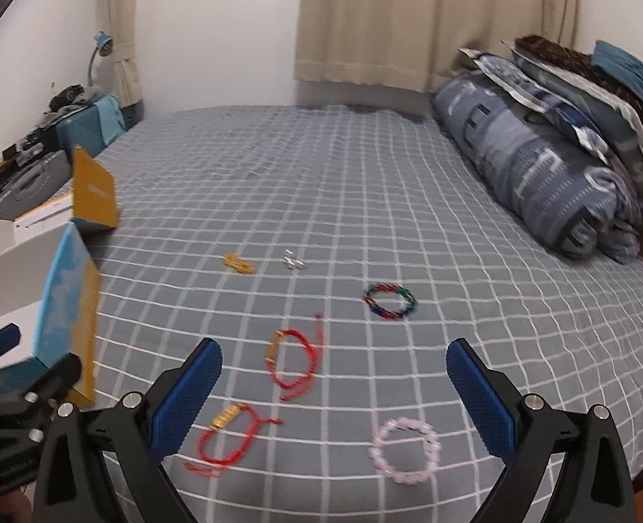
[request] Figure out whether pixel (177, 257) or pixel (208, 68) is nearer the camera.
[reply] pixel (177, 257)
[request] Give the depth of pixel (501, 107) relative to the camera. (in centimetres) Roughly is fine. Just the number.
[reply] 59
[request] Can you tell how far pixel (304, 476) is from the camera? (in centimetres) Roughly is fine. Just the number.
[reply] 19
